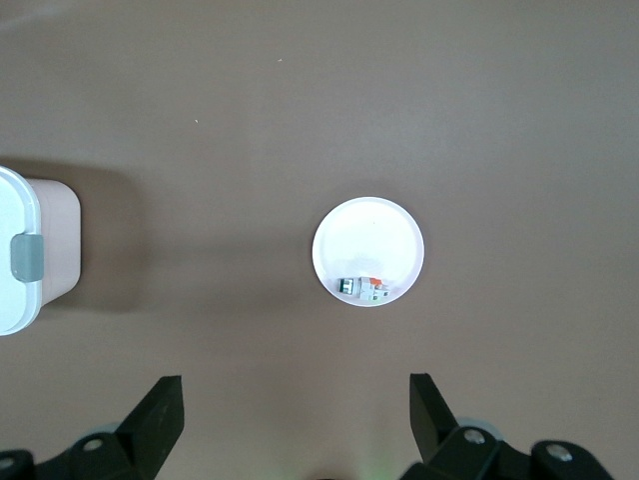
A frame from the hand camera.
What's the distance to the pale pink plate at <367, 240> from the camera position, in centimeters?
The depth is 65.5 cm.
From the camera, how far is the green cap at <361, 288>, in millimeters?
It's roughly 634 mm from the lens.
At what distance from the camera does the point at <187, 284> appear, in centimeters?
It's 67.9 cm away.
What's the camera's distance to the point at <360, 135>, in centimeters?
63.1 cm or so.
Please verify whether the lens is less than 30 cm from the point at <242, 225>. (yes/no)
no
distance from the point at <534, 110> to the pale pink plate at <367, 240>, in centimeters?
~33.9 cm
